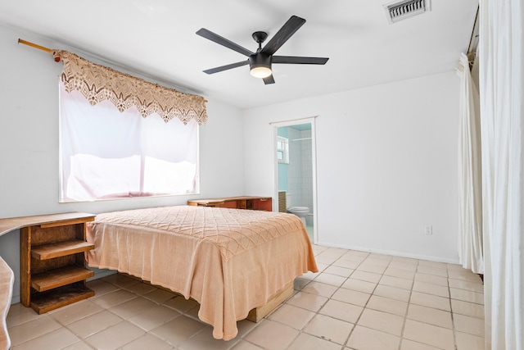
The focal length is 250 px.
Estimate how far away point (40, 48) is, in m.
2.41
